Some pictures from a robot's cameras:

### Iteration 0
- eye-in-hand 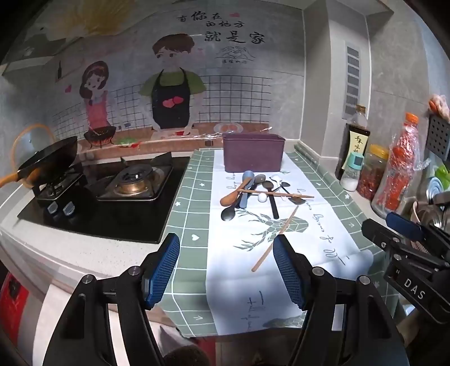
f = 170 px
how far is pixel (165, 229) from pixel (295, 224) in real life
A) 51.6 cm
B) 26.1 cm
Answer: B

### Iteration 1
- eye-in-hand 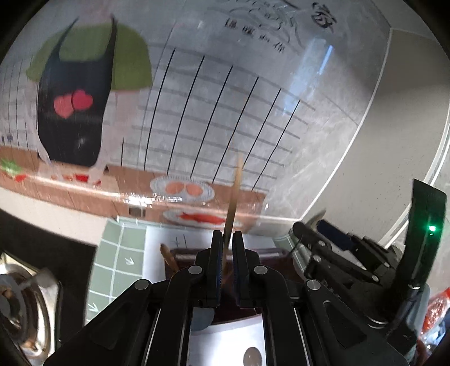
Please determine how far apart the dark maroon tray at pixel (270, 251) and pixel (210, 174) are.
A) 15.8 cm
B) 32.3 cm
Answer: A
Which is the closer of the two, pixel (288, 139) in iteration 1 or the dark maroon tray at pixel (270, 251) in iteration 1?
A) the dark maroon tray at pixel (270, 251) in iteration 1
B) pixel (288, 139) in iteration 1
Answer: A
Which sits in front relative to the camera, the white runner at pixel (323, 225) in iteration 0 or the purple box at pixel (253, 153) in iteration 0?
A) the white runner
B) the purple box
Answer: A

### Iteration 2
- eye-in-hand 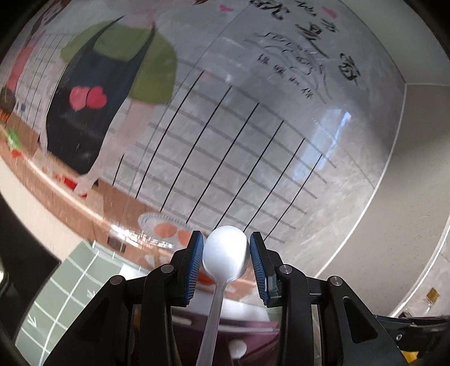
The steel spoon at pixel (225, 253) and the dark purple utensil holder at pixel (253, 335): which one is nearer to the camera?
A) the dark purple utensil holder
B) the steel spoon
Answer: B
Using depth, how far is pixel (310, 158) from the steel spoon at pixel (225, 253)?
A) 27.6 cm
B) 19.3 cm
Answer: B
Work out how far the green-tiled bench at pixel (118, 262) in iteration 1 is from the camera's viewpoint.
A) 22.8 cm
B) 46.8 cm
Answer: A
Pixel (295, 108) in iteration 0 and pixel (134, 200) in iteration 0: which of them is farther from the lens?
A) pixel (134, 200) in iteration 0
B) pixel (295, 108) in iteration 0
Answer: B
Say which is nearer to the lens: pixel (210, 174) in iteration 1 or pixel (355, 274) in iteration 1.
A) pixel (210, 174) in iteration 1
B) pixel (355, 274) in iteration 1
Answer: B
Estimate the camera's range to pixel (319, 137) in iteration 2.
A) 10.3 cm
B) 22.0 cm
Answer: B
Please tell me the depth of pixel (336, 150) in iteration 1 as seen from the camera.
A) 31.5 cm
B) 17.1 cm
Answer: A
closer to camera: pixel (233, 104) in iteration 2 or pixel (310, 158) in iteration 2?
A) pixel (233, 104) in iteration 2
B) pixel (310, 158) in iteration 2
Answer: A
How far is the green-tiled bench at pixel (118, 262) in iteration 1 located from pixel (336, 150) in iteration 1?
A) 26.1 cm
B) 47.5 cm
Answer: B
